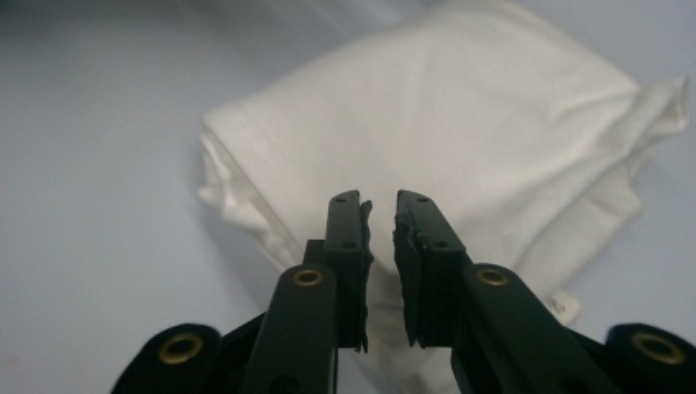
Prompt: Estimate how far from the lens point [654, 240] is. A rough figure will do. Don't use digits.
Response: fifteen centimetres

Prompt: What's the distance from my viewpoint to point [675, 294]? A rough figure will do. Don't use digits.
Response: fourteen centimetres

Prompt: What's the distance to point [660, 233] from the camera position? A rough figure will do. Don't use digits.
Response: sixteen centimetres

Prompt: Measured from the camera, is point [48, 102] farther than point [491, 306]? Reply YES or NO.
Response: YES

Prompt: Does the gap between the lens and point [35, 18] exceed 11 centimetres? Reply YES or NO.
Response: YES

Prompt: Looking at this photo, what's the depth of point [462, 48]? A rough figure will do. Don't use digits.
Response: seventeen centimetres

